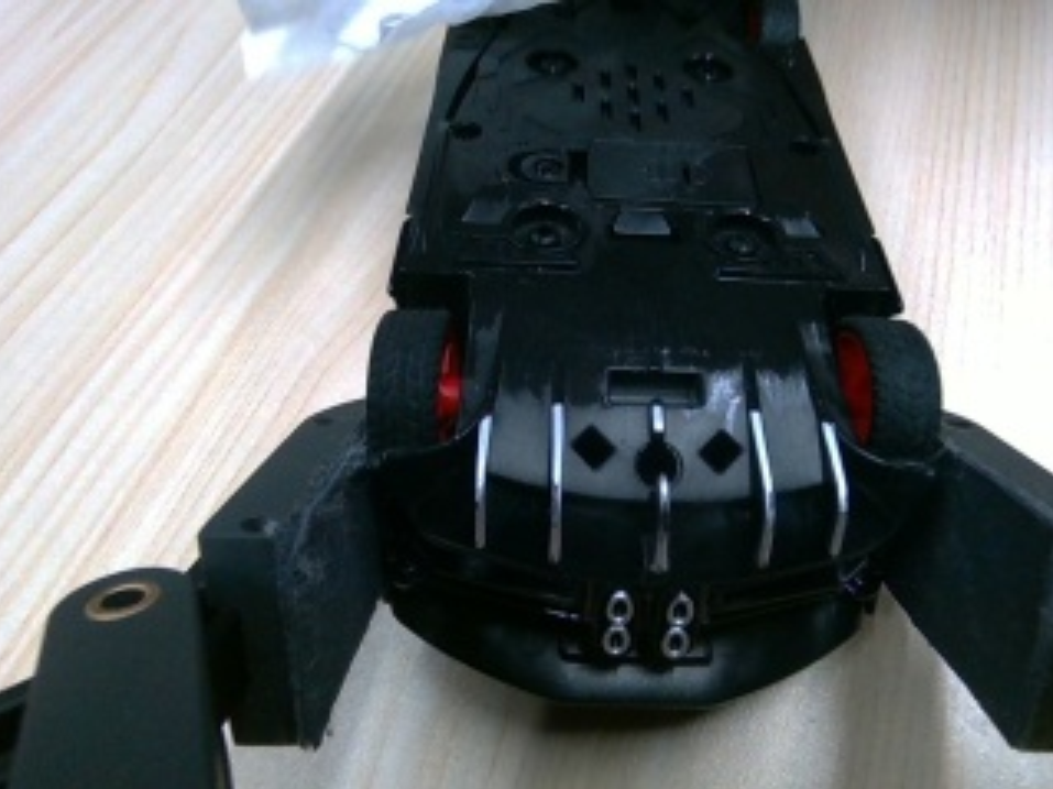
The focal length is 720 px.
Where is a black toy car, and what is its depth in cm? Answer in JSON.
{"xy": [658, 394], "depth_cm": 7.1}
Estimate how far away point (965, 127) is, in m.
0.148
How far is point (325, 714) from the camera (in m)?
0.072
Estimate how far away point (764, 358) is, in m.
0.074
